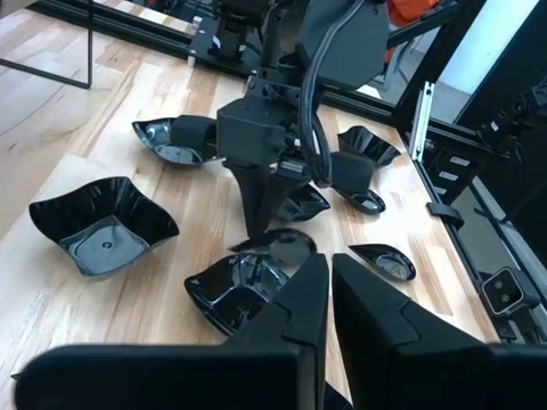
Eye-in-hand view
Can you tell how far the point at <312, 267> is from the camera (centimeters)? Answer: 9.3 cm
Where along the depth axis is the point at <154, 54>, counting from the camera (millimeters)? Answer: 640 mm
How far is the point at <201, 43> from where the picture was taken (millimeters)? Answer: 668 mm
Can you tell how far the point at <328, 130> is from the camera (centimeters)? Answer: 63.8 cm
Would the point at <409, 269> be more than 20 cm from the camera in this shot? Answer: yes
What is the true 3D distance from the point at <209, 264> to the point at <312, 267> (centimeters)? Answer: 27.2 cm
